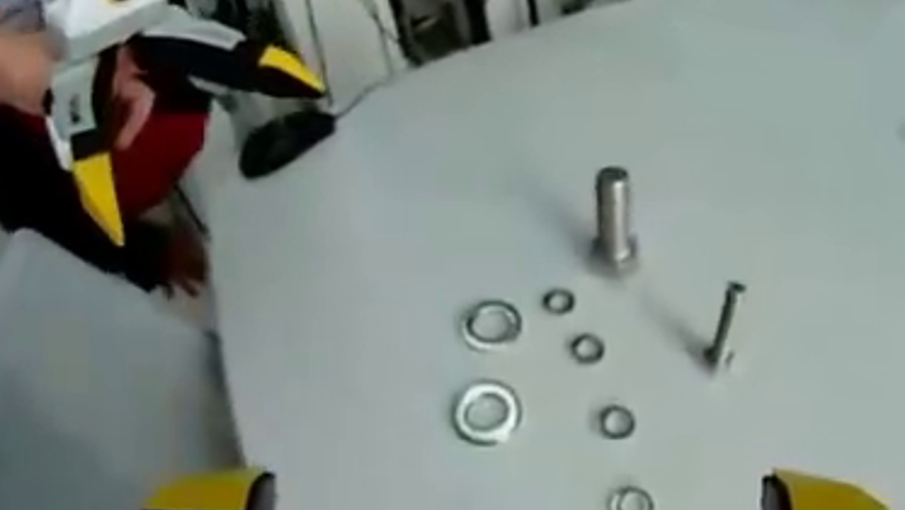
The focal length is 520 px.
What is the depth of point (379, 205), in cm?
39.9
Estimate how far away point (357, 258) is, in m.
0.360
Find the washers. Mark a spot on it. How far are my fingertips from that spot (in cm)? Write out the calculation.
Where the fingertips would meet: pixel (509, 494), depth ~ 12.5 cm
Washers: pixel (488, 414), depth ~ 25.5 cm
Ahead = object depth - fingertip depth = 25.5 - 12.5 = 13.0 cm
Right of the fingertips ~ -0.7 cm
Down from the fingertips ~ 1.7 cm
Straight-line distance = sqrt(ahead**2 + right**2 + down**2) = sqrt(13.0**2 + (-0.7)**2 + 1.7**2) = 13.1 cm
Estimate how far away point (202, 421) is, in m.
0.284
